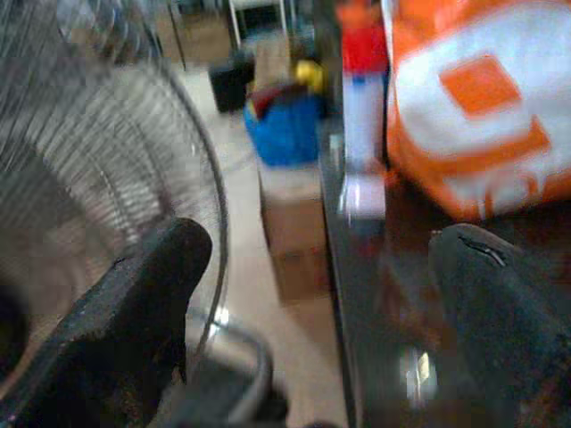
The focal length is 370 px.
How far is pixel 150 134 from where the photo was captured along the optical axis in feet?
0.98

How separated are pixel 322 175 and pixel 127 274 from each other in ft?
1.66

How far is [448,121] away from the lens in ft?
1.20

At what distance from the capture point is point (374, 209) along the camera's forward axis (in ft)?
1.55

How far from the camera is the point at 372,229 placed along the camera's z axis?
1.480 feet

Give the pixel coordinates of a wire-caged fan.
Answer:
[108,161]

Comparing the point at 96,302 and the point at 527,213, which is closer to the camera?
the point at 96,302

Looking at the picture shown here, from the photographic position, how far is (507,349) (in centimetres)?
6.8

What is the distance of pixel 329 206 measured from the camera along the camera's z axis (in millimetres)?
498

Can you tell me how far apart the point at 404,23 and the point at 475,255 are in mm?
349

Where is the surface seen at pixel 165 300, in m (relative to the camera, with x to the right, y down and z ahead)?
(-0.026, 0.017, 0.076)

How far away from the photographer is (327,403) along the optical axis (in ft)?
2.74

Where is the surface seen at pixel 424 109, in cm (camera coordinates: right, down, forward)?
(14.3, -11.5, 37.1)

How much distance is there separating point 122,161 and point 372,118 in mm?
326

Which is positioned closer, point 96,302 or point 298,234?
point 96,302

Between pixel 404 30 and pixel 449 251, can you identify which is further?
pixel 404 30

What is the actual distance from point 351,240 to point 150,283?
388 millimetres

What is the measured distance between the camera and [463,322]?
0.269ft
